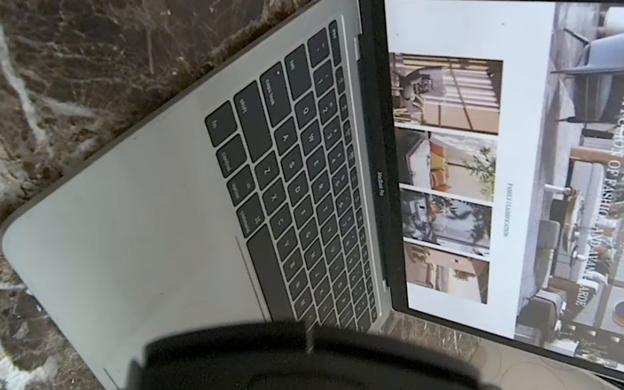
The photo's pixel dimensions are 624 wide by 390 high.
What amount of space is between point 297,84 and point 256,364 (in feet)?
0.704

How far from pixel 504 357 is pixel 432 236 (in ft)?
2.044

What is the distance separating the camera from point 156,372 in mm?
71

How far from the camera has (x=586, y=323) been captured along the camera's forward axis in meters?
0.383

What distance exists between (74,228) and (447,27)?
0.689 feet

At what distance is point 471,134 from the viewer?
12.39 inches

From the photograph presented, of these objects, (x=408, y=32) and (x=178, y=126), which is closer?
(x=178, y=126)

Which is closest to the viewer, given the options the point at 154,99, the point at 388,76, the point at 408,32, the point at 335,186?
the point at 154,99

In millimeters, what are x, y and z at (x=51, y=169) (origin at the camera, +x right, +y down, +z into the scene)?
(-100, -10, 189)

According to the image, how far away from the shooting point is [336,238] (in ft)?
1.183

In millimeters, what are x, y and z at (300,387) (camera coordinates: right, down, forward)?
(-2, 23, 69)

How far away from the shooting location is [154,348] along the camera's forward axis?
74 mm

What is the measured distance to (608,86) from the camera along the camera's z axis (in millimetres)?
259

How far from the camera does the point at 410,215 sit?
1.265ft

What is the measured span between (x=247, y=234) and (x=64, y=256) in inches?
4.08

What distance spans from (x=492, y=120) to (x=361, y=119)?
82mm

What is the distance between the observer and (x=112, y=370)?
24.1cm

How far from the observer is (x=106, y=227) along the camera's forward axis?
0.683 ft

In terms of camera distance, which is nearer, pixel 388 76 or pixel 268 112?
pixel 268 112

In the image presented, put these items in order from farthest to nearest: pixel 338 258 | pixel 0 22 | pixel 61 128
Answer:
pixel 338 258 > pixel 61 128 > pixel 0 22

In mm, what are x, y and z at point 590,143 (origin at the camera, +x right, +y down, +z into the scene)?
(157, -29, 285)

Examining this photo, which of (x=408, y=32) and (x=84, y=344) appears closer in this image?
(x=84, y=344)

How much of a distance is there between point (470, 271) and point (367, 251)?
81 millimetres
